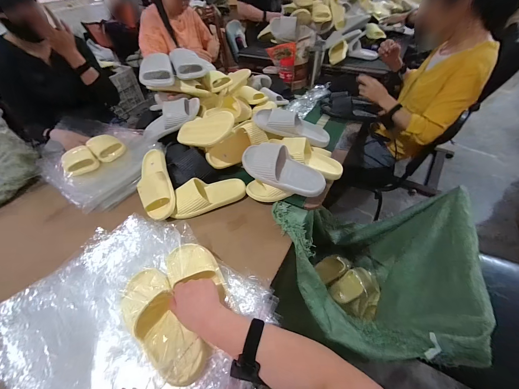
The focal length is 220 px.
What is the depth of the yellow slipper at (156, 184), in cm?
69.2
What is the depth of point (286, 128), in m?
0.712
